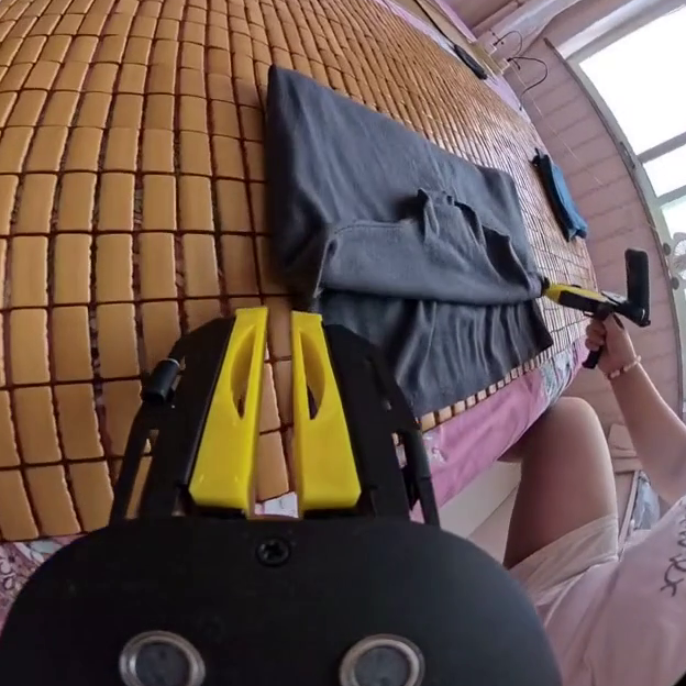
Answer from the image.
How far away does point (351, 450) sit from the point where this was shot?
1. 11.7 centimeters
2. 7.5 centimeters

2

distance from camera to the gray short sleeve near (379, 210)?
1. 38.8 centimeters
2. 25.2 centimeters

2

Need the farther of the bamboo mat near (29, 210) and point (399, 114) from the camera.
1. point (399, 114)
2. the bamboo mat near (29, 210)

1

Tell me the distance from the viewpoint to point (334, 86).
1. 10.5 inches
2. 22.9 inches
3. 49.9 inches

1

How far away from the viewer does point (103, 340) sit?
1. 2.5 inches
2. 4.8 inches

2

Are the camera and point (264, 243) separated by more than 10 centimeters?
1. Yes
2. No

1

